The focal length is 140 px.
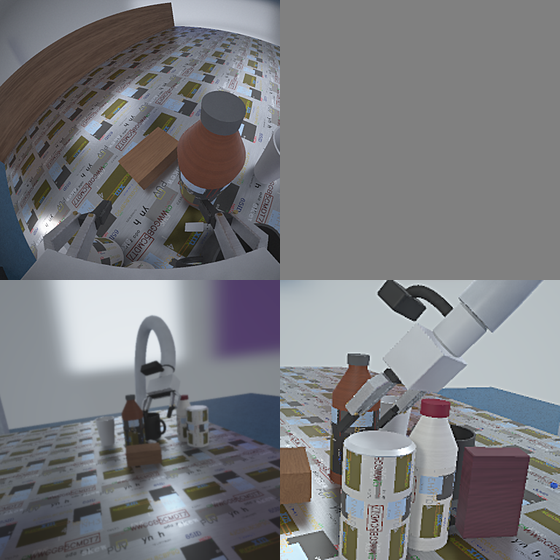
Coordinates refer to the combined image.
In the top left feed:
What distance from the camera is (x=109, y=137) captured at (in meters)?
0.33

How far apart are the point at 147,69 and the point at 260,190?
50.4cm

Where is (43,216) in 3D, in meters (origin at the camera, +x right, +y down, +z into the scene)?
(-0.233, 0.175, 0.254)

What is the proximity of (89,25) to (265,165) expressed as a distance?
0.81 metres

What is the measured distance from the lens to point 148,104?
1.203ft

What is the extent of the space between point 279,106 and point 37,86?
851 millimetres

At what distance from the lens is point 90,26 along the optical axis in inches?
19.96

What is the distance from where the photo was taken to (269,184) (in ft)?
0.56

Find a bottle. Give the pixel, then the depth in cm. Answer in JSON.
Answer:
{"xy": [211, 149], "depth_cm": 9.1}

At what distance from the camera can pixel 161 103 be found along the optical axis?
356 mm

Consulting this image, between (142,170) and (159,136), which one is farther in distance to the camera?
(159,136)

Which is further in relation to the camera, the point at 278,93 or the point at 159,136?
the point at 278,93

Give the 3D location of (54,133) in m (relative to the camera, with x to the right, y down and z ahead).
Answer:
(-0.281, -0.019, 0.412)

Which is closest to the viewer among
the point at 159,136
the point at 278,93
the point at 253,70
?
the point at 159,136

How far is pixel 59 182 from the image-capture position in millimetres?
297

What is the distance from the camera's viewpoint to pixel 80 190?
271 mm

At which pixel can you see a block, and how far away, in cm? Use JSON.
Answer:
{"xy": [150, 157], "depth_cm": 22.8}

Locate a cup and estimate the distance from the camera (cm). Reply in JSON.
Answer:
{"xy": [274, 159], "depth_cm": 12.9}

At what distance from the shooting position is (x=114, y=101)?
1.357 ft

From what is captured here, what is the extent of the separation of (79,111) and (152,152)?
1.066 feet

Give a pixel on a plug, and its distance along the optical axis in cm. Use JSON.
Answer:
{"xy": [197, 227], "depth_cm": 17.3}
